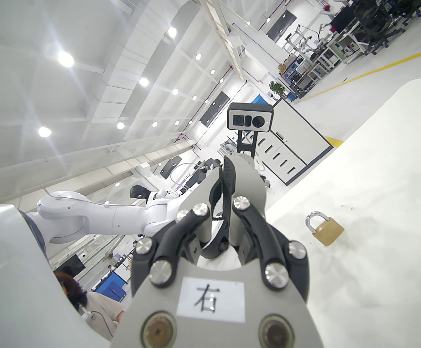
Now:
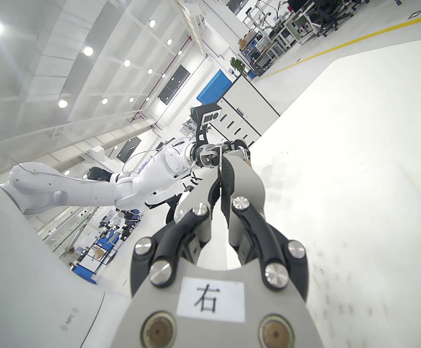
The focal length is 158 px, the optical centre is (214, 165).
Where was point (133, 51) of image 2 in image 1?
[181, 81]
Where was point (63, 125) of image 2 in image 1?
[120, 143]
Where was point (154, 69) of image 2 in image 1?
[198, 96]
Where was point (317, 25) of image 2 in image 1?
[365, 44]
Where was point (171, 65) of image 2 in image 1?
[213, 92]
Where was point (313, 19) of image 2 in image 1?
[359, 38]
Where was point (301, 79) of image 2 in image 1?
[352, 100]
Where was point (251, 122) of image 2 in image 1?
[292, 147]
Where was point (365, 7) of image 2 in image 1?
[418, 21]
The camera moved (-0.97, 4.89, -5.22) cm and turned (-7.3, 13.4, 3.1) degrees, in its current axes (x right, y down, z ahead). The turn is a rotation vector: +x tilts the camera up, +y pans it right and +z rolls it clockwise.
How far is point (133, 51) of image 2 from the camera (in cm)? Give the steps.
In image 1: (181, 81)
Lens distortion: too large to triangulate
Depth by eye ≈ 420.6 cm
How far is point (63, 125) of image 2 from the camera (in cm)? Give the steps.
In image 1: (120, 143)
Lens distortion: too large to triangulate
Depth by eye ≈ 367.6 cm
